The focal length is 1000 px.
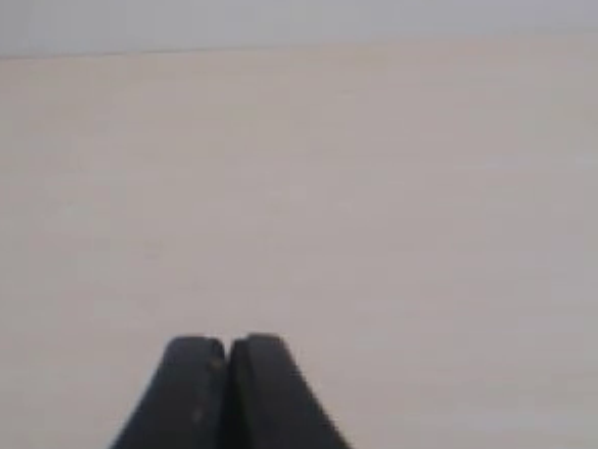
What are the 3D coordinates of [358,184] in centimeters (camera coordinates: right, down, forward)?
(3.1, -2.1, 53.2)

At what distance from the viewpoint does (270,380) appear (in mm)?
106

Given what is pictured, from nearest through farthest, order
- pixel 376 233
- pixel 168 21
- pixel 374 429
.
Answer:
pixel 374 429, pixel 376 233, pixel 168 21

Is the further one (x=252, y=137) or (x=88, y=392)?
(x=252, y=137)

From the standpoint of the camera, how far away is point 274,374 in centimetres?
10.7

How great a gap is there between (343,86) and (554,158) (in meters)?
0.140

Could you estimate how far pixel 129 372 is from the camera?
1.361 feet

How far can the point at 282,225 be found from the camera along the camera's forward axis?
1.649 ft

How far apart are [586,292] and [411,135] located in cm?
15.3

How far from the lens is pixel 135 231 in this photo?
498mm

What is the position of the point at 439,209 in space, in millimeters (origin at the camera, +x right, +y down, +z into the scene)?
(70, -8, 514)

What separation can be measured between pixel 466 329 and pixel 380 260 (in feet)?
0.191

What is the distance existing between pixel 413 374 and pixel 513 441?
47mm

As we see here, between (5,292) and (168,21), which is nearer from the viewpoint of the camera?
(5,292)

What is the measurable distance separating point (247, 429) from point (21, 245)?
41.3 centimetres

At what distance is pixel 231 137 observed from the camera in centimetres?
57.4

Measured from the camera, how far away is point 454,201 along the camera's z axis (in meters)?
0.519

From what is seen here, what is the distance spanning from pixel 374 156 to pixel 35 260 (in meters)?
0.194

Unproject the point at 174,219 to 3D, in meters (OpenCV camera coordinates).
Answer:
(-0.063, -0.002, 0.506)

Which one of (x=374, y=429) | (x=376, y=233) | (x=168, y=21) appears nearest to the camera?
(x=374, y=429)

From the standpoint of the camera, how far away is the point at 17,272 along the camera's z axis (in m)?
0.469

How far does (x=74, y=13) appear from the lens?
0.660 meters
